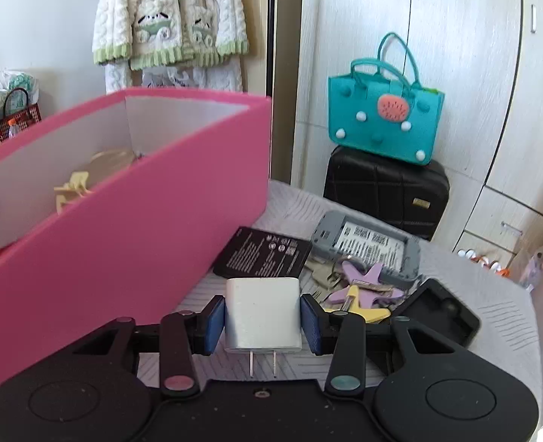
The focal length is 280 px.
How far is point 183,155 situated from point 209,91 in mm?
125

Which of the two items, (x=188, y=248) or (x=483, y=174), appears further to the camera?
(x=483, y=174)

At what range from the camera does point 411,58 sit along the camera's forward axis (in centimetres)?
67.0

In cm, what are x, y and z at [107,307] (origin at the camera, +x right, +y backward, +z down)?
(-8.8, -12.7, 4.5)

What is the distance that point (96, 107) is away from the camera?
262 mm

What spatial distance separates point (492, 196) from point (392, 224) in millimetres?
418

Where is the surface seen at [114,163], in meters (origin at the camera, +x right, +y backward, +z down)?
(-0.172, -0.270, -0.066)

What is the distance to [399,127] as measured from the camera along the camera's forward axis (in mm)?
659

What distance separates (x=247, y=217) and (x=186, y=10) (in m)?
0.942

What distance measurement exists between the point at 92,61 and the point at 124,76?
614mm

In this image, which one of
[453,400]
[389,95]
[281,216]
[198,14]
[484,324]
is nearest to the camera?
[453,400]

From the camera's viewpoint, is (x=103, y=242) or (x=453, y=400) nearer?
(x=453, y=400)

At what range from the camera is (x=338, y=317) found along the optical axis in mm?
96

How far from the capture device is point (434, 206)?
67.4 centimetres

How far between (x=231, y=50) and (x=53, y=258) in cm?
104.1

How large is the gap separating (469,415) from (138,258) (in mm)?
156

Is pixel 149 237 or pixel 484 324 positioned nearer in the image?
pixel 149 237

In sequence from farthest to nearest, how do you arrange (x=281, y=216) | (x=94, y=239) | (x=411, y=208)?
1. (x=411, y=208)
2. (x=281, y=216)
3. (x=94, y=239)

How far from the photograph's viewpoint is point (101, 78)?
3.815 ft

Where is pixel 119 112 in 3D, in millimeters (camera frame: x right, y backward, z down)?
(-186, -294, -138)

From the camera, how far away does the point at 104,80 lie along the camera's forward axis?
3.861ft

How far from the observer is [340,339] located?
7.7 centimetres

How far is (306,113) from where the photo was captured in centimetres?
96.7
